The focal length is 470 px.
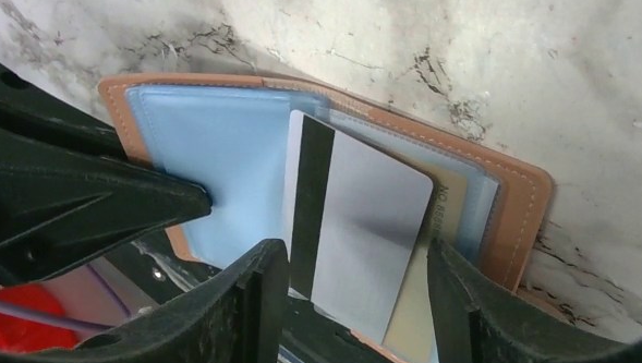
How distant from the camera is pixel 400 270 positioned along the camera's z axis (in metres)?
0.16

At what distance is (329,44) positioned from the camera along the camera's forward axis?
0.496 feet

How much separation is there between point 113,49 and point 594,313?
9.80 inches

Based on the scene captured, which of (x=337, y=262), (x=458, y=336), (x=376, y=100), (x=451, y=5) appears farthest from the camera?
(x=337, y=262)

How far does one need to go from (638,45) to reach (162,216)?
0.17 metres

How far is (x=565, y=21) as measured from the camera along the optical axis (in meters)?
0.10

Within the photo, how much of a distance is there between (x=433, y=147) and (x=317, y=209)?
0.173 feet

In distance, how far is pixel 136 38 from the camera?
23.5cm

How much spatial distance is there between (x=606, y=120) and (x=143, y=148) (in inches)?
6.20

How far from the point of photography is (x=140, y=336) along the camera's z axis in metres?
0.08

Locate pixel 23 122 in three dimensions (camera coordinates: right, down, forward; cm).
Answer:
(-10.7, -2.1, 18.4)

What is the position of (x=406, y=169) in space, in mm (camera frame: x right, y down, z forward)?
(26, -4, 141)

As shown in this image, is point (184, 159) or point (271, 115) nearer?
point (271, 115)

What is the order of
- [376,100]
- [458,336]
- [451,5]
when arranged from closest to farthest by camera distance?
[458,336]
[451,5]
[376,100]

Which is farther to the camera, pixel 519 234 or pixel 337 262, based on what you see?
pixel 337 262

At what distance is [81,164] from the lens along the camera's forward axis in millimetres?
180

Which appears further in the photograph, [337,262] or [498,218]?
[337,262]

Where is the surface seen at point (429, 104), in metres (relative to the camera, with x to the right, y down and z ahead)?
(0.032, -0.022, 0.134)

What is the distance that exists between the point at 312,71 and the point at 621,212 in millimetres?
104

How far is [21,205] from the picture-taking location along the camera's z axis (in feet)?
0.62

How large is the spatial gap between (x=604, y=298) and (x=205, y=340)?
0.10m

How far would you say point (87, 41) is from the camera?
274mm

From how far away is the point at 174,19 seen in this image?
0.21 m
